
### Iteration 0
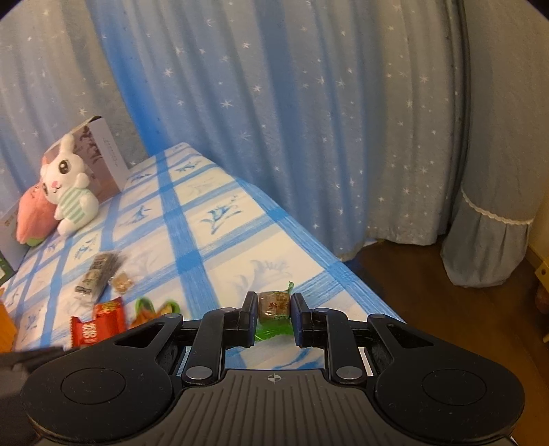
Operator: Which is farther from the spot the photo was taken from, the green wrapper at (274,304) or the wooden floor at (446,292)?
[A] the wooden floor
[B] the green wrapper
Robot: A
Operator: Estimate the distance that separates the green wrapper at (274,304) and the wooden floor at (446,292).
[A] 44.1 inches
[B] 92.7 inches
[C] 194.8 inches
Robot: A
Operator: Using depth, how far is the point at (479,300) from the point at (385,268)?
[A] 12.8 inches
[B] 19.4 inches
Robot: B

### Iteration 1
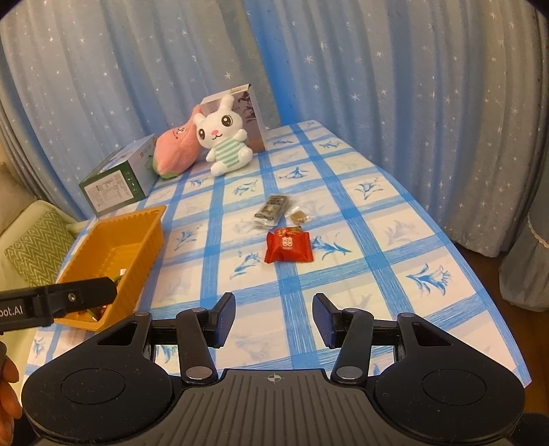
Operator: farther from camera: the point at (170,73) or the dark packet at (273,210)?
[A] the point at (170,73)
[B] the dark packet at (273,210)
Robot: A
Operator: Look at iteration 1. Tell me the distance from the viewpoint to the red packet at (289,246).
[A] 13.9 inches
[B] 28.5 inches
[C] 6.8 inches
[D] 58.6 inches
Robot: A

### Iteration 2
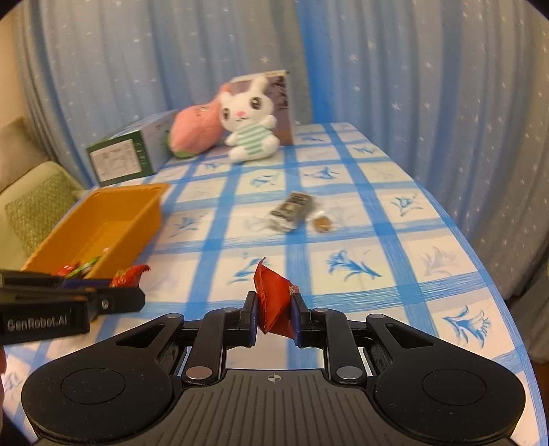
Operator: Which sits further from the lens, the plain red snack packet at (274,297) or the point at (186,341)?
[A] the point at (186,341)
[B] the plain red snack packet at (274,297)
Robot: B
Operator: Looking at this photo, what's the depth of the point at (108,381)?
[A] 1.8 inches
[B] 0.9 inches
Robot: A
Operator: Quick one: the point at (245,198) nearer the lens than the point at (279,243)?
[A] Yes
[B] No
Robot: B
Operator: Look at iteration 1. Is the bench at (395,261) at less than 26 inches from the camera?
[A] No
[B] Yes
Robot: B
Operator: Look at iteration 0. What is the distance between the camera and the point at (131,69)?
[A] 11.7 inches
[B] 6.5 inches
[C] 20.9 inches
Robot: C
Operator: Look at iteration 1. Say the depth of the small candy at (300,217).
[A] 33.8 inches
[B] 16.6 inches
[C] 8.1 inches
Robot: B
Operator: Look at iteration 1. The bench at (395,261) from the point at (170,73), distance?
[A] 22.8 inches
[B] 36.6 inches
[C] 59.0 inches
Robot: B
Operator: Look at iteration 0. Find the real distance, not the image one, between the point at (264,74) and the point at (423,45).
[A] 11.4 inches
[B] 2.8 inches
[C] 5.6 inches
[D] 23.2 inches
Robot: D
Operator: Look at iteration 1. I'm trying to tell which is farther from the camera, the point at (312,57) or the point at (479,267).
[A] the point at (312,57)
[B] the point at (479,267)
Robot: B
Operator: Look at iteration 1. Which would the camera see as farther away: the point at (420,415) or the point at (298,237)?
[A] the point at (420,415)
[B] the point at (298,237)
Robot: B
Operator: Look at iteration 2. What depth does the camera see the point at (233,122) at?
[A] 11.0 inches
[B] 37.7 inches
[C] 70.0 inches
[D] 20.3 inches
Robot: D
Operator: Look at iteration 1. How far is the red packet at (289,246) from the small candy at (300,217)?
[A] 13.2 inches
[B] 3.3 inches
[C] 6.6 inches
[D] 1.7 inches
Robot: B
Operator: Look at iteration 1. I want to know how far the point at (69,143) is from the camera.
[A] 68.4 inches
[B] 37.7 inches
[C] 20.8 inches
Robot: B
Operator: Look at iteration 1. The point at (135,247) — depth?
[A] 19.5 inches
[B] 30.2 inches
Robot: A
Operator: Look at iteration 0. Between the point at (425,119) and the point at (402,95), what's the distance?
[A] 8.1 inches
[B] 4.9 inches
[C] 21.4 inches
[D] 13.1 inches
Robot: B
